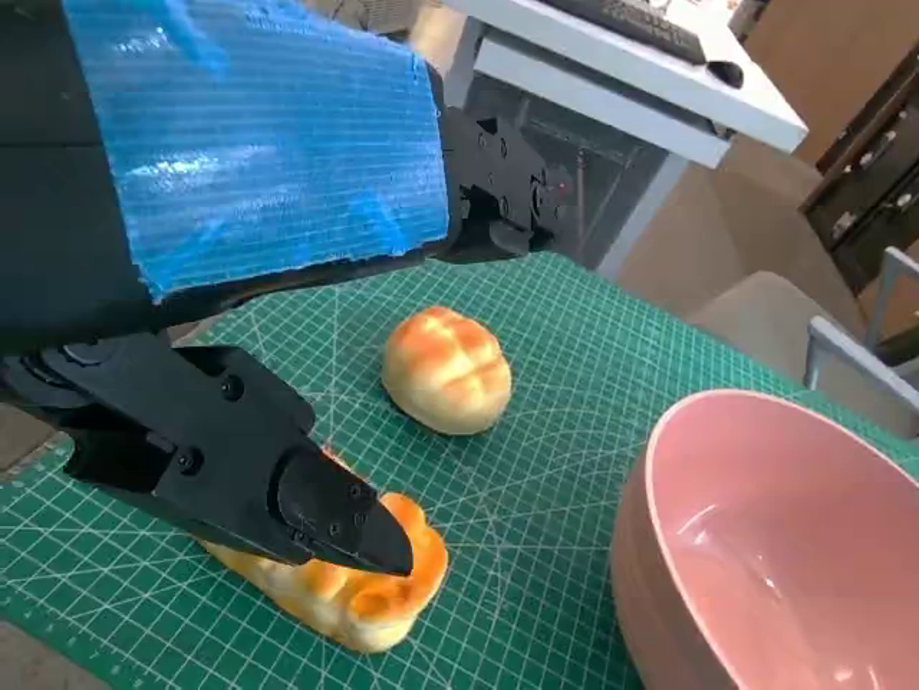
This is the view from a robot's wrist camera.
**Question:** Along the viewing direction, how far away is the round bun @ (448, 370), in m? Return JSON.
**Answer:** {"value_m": 0.31}

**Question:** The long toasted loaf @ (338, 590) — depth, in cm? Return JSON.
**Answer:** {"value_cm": 21}

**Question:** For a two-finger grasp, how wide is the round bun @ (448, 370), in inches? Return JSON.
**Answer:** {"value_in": 3}

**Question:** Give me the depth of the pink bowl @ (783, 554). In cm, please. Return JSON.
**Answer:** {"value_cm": 32}

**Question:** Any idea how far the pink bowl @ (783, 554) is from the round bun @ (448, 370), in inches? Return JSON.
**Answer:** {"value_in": 9}

